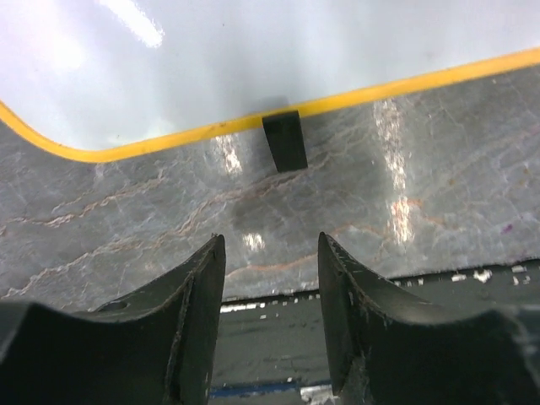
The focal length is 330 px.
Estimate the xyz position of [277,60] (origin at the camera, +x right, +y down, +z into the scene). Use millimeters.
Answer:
(1, -60, 138)

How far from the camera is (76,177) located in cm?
16.7

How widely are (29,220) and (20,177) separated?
0.024m

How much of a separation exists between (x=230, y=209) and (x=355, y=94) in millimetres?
79

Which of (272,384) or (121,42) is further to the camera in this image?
(272,384)

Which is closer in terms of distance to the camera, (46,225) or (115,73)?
(115,73)

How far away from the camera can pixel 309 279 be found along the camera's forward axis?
175 mm

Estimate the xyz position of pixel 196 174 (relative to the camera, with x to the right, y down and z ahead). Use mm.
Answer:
(-39, -14, 161)

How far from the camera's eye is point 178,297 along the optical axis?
85mm

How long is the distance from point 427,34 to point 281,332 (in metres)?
0.163

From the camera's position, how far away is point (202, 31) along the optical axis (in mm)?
134

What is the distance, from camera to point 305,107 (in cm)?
14.5

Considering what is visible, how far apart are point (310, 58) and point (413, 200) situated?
0.080 metres

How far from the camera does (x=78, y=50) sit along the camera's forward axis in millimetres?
139

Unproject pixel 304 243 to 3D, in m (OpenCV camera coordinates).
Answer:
(0.015, 0.020, 0.169)

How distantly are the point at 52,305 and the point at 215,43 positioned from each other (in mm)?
177

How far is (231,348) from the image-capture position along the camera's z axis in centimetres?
19.4

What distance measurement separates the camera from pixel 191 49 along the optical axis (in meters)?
0.137

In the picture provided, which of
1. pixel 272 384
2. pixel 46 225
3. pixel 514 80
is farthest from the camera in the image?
pixel 272 384

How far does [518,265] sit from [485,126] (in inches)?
2.89

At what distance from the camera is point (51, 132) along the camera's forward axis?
0.514 ft

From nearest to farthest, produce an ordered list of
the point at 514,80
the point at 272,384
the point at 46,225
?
the point at 514,80 < the point at 46,225 < the point at 272,384

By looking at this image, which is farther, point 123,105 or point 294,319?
point 294,319
